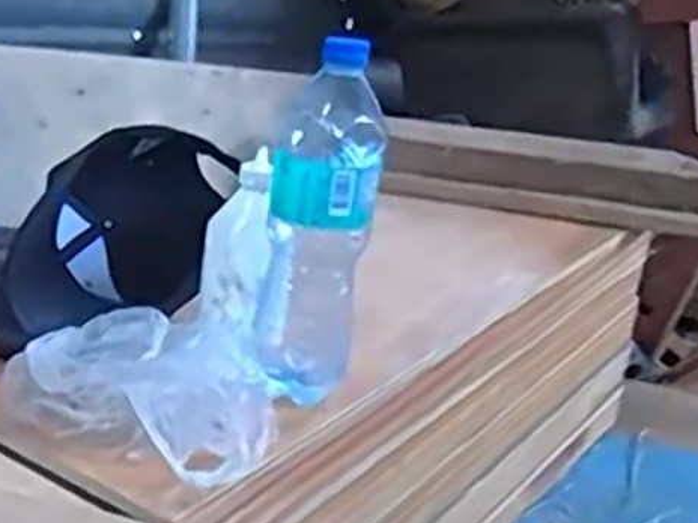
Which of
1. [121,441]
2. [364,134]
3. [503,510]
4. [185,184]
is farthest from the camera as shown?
[503,510]

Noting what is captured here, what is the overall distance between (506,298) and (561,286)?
0.137m

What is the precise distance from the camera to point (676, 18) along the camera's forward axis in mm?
1692

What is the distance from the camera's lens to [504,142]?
4.728ft

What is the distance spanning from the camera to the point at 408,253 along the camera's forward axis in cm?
111.7

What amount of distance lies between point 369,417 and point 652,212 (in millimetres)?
724

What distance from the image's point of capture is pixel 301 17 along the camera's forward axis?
6.347 ft

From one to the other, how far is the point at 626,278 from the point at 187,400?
3.116ft

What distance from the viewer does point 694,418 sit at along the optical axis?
179.5 centimetres

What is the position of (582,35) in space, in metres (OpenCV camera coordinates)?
(0.376, -0.370, 1.812)

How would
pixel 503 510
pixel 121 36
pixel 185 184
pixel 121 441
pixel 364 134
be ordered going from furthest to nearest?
pixel 121 36, pixel 503 510, pixel 185 184, pixel 364 134, pixel 121 441

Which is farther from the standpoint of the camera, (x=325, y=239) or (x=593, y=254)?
(x=593, y=254)

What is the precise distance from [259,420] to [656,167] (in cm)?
88.2

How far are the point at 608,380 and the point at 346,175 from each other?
3.085 ft

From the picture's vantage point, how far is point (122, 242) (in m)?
0.957

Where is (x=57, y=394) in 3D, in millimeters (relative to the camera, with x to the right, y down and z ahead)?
(-198, 91, 695)

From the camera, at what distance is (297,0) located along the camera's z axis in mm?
1884

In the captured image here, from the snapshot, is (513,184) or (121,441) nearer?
(121,441)

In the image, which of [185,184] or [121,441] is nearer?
[121,441]

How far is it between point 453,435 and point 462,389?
51 millimetres

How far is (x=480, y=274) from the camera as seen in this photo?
1.161m

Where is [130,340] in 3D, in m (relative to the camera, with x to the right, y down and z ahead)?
(-0.160, 0.058, 0.757)

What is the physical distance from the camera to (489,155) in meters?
1.407
